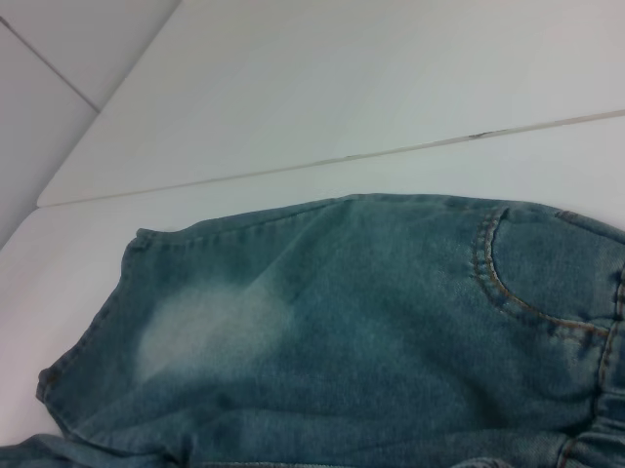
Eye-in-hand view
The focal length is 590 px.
**How far away from the viewer does the stitched pocket located at (547, 283) sit? Tell me briefly.**
11.5 inches.

**At what distance from the camera does the spot at pixel (379, 196) appear? Answer in a sentence.**
I'd say 15.9 inches.

**I want to know how far the spot at pixel (141, 203) is from the camera. Tell me briefly.**
Roughly 26.3 inches.

**What's the camera depth reading for the spot at pixel (131, 327)? Answer in a sentence.**
It's about 20.2 inches away.

**How much distance lies between the stitched pocket located at (547, 283) and the spot at pixel (563, 340), point to point? Tell me briefly.**
Straight line: 1.1 inches.

**How far is the spot at pixel (182, 77) from me, looking through this camera? Tell me briefly.**
Close to 33.2 inches.

